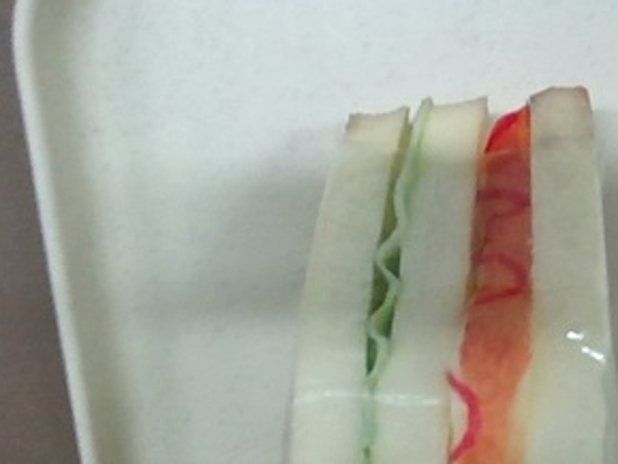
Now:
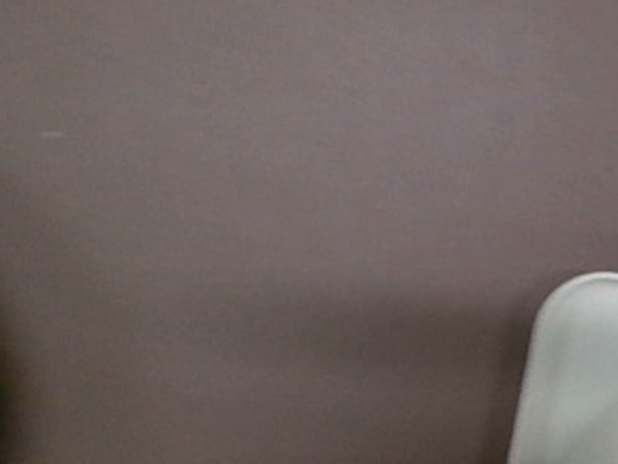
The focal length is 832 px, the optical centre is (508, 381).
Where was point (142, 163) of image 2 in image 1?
out of view
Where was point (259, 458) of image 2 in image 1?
out of view
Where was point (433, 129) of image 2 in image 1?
out of view
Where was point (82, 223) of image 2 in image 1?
out of view
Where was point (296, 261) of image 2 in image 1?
out of view
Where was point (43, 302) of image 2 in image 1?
out of view
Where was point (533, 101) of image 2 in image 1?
out of view
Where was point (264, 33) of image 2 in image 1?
out of view
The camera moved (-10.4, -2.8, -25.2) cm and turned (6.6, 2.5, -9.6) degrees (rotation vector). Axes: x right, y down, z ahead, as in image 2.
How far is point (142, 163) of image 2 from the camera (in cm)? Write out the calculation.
Same point in image 1: out of view, so can't triangulate
Depth ≈ 39.1 cm
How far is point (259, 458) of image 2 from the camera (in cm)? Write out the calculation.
Same point in image 1: out of view, so can't triangulate
Depth ≈ 42.7 cm
